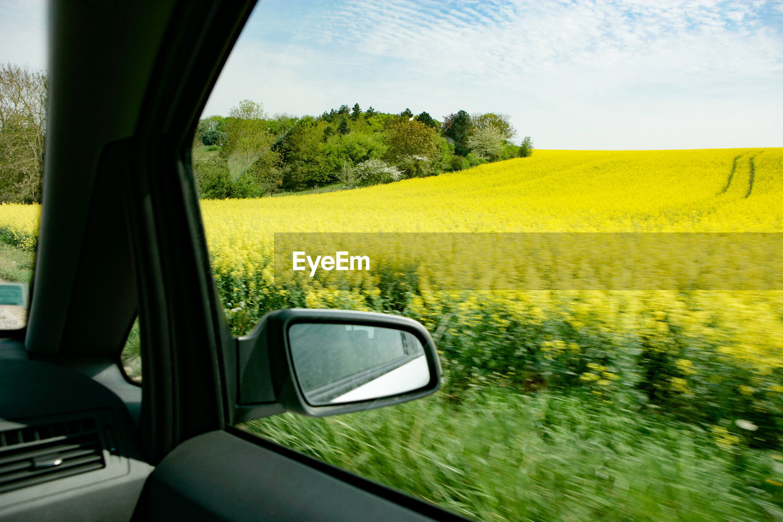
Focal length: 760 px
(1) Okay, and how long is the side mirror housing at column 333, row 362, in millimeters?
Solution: Roughly 225 mm.
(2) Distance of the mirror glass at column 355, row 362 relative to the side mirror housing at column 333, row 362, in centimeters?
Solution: It comes to 3.0 cm.
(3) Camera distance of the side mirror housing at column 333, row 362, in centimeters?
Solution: It's roughly 86.9 cm from the lens.
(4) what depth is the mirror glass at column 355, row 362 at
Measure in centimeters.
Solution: About 88.4 cm.
